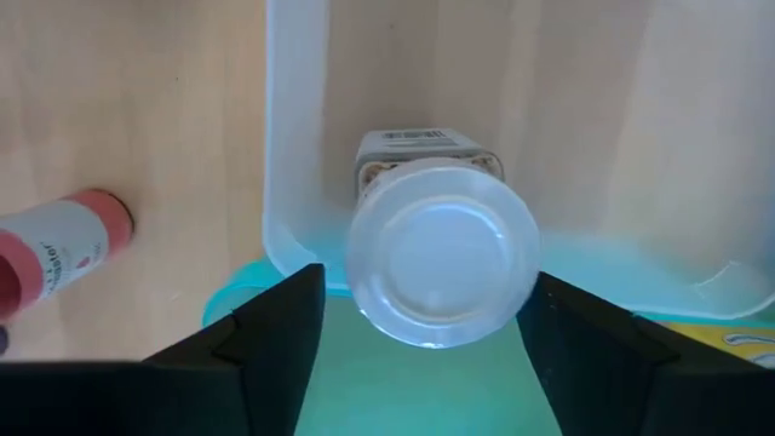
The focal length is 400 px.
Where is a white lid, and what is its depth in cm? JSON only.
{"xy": [442, 246], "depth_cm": 8.7}
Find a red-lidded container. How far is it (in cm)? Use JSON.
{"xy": [61, 237], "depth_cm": 15.5}
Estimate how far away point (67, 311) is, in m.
0.212
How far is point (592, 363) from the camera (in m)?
0.072
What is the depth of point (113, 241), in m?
0.183
